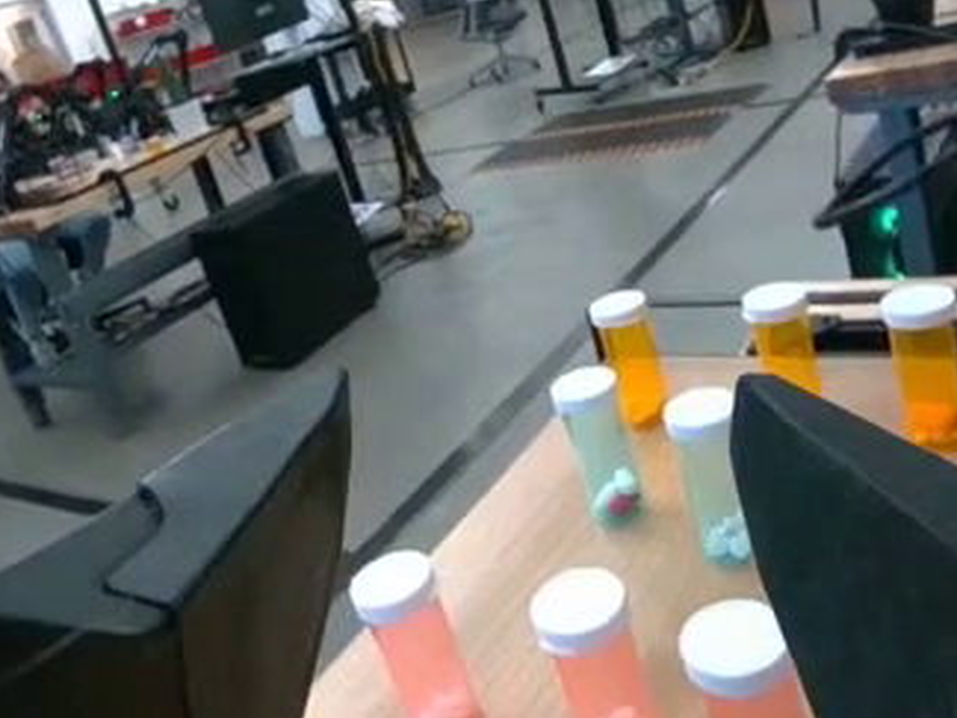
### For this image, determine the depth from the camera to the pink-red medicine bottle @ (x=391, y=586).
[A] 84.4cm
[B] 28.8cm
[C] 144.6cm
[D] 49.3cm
B

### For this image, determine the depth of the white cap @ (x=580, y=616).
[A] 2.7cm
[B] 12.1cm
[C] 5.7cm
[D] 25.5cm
D

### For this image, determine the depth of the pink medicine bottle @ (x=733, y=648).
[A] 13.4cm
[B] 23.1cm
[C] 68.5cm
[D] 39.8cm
B

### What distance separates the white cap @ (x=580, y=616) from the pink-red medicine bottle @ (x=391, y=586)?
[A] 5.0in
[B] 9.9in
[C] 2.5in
C

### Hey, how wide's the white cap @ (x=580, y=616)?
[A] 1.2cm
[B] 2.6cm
B

